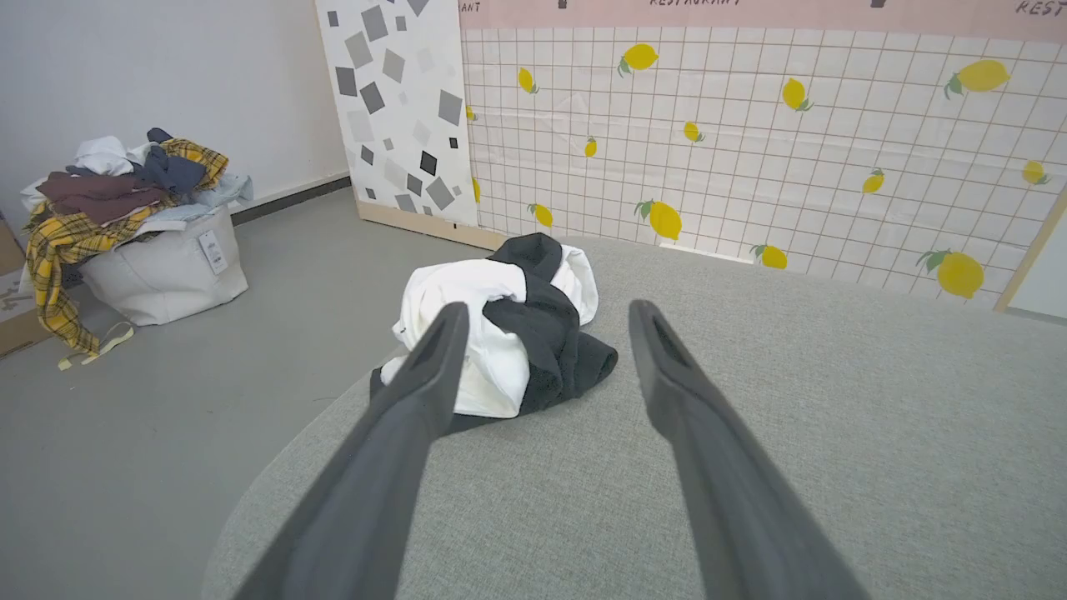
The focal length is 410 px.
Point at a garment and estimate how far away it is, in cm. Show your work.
Pixel: (102, 197)
Edges: (99, 224), (102, 176)
Span in pixels = sqrt((102 - 99)**2 + (224 - 176)**2) = 48 px
Physical span ~ 10.6 cm
Depth = focal length * physical span / span in pixels = 410 * 10.6 / 48 = 90.5 cm
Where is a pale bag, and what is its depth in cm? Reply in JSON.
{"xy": [153, 280], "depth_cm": 100.1}
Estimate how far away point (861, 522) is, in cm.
21.2
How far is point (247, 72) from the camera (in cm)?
148.7
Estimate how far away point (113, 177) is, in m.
0.860
